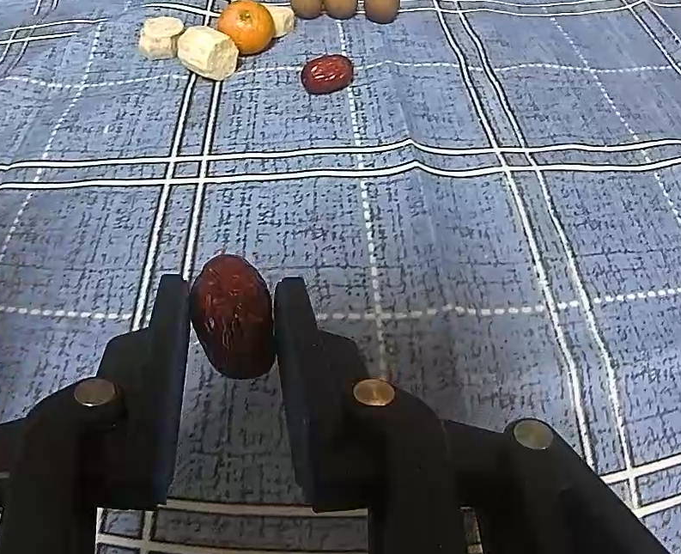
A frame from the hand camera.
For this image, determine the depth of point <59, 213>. 212 millimetres
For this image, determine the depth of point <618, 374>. 177 millimetres
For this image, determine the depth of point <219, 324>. 115 millimetres
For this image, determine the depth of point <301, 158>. 237 millimetres
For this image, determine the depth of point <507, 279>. 201 millimetres
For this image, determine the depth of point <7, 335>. 176 millimetres
